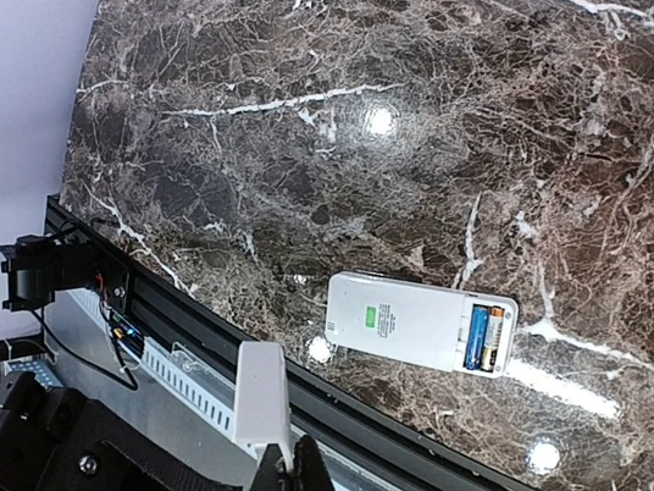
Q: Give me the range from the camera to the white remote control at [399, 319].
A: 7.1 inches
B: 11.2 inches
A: B
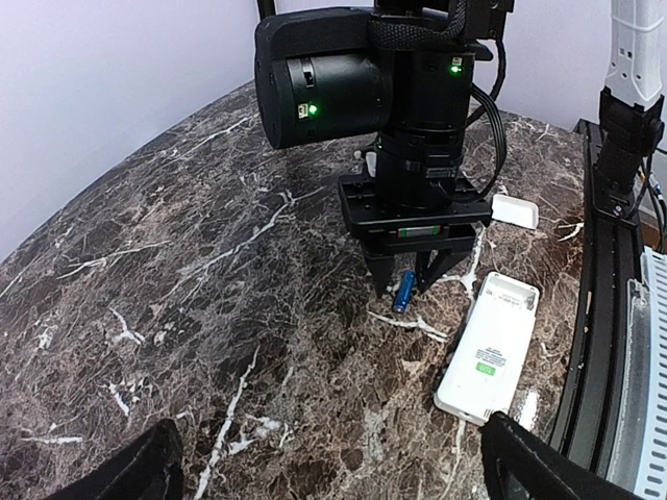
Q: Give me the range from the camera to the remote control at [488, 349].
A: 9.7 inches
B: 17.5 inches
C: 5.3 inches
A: A
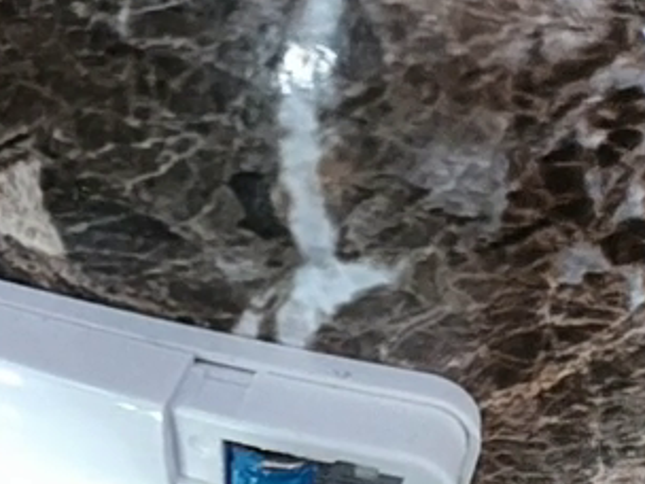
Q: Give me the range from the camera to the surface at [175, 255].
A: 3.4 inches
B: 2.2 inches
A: A
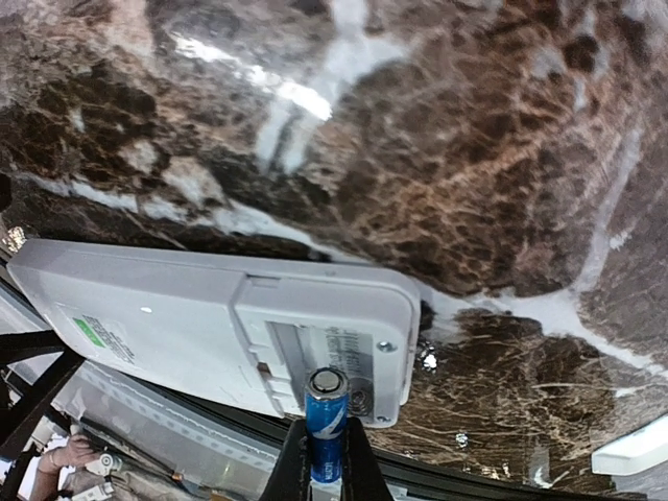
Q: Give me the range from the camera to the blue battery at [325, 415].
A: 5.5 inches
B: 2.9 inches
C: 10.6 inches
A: B
